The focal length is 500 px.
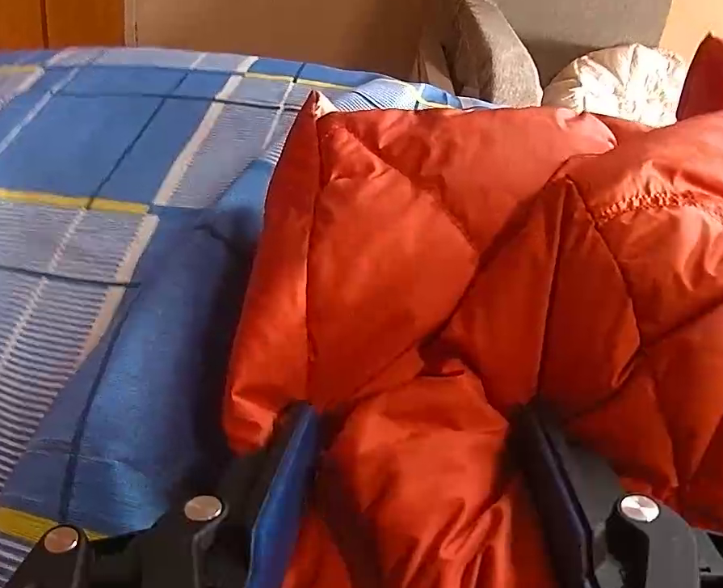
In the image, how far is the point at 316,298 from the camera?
4.80 inches

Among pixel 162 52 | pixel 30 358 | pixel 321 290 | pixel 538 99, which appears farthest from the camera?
pixel 538 99

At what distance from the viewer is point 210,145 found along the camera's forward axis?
264mm

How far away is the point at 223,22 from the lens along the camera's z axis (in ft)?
3.849

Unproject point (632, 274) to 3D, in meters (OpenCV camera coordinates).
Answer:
(0.061, -0.004, 0.101)

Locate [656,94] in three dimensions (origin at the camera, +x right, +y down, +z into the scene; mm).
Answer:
(484, -337, 678)

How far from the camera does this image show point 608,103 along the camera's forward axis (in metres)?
0.647

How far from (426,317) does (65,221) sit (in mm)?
191

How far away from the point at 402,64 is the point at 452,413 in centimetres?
127.1

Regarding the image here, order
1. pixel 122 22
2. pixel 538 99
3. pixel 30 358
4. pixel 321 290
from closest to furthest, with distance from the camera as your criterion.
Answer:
1. pixel 321 290
2. pixel 30 358
3. pixel 538 99
4. pixel 122 22

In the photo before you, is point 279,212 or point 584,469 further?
point 279,212

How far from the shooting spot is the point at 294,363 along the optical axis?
11.9 cm

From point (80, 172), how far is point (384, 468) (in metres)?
0.236

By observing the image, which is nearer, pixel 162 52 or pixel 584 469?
pixel 584 469

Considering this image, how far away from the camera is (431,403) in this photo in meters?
0.113

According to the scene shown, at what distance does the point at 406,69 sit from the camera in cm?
122.5

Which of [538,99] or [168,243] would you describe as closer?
[168,243]

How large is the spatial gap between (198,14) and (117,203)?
122.4cm

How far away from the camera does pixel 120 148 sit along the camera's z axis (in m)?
0.255

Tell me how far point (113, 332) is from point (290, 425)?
0.100 metres

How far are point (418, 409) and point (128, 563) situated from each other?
71mm

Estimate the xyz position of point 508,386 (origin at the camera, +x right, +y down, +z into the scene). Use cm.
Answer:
(3.5, 2.2, 11.5)

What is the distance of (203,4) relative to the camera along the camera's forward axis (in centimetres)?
113.7
